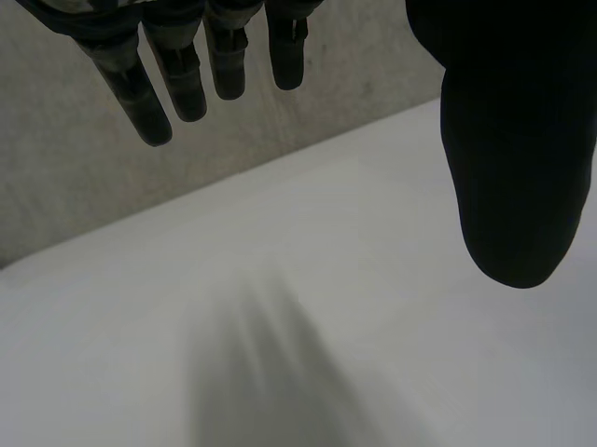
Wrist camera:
Relative to the camera, is the spot at (63, 206) farther off than the spot at (168, 382)?
Options: No | Yes
Yes
Quick one: depth of the spot at (258, 117)?
Options: 42.8 cm | 71.2 cm
71.2 cm
Need to know the nearer one: the spot at (286, 359) or the spot at (99, 80).
Options: the spot at (99, 80) | the spot at (286, 359)
the spot at (286, 359)
